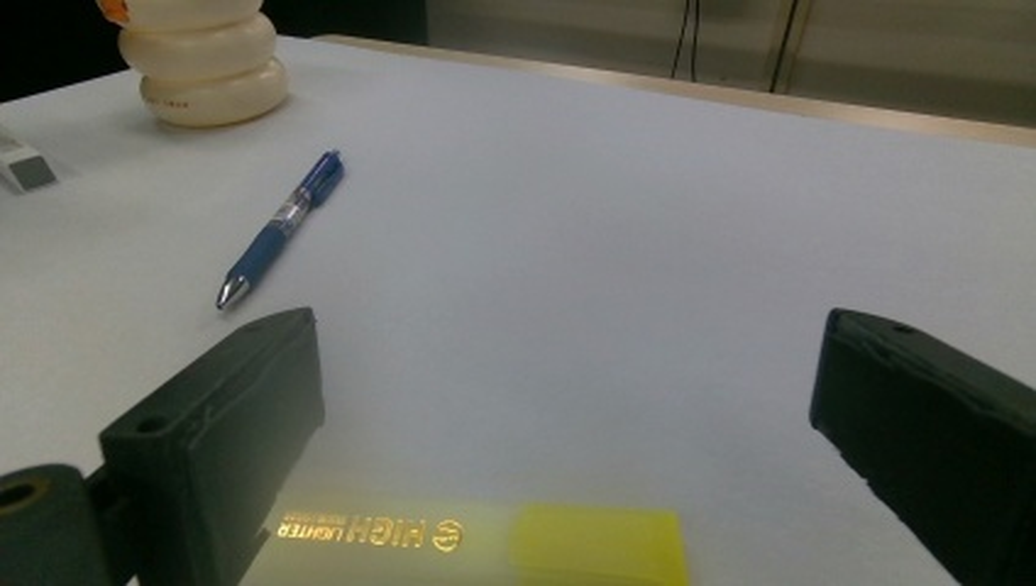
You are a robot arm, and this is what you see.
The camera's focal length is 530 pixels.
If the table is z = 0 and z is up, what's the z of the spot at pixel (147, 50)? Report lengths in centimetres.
5.6 cm
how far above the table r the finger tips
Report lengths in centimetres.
6.5 cm
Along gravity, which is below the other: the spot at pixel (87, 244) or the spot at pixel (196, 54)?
the spot at pixel (87, 244)
